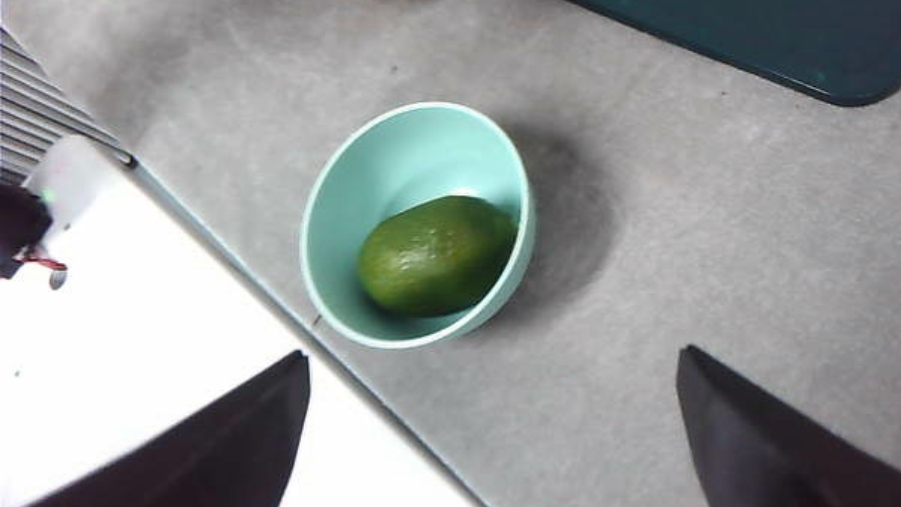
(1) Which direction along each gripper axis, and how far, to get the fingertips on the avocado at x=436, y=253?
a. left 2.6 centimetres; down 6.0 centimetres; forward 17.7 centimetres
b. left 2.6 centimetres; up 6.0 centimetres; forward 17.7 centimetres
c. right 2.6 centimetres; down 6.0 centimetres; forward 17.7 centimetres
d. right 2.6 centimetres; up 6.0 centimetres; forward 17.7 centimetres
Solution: a. left 2.6 centimetres; down 6.0 centimetres; forward 17.7 centimetres
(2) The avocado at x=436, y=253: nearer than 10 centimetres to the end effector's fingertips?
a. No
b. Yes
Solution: a. No
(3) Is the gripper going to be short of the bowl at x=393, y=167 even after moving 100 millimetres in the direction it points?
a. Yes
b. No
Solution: a. Yes
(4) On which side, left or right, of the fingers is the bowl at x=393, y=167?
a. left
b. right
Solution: a. left
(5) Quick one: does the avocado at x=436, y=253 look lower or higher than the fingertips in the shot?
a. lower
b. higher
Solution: b. higher
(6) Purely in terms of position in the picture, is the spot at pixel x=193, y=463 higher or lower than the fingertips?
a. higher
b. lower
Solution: b. lower
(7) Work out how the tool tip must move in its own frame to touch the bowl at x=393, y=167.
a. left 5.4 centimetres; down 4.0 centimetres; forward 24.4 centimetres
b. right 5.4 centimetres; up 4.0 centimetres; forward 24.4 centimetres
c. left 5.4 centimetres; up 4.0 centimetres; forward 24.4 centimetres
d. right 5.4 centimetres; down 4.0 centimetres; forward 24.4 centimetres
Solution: a. left 5.4 centimetres; down 4.0 centimetres; forward 24.4 centimetres
